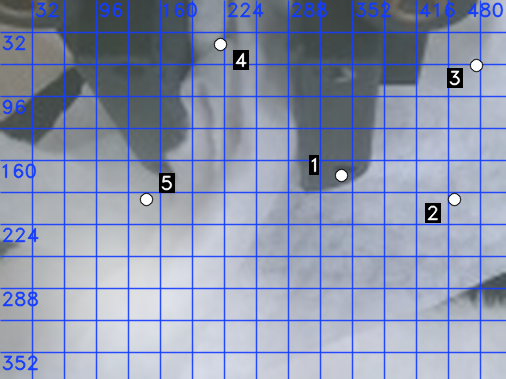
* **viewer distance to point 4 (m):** 0.090
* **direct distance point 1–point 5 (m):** 0.032
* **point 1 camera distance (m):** 0.105
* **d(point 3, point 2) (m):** 0.026
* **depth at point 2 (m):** 0.127
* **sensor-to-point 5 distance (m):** 0.119
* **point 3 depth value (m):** 0.111
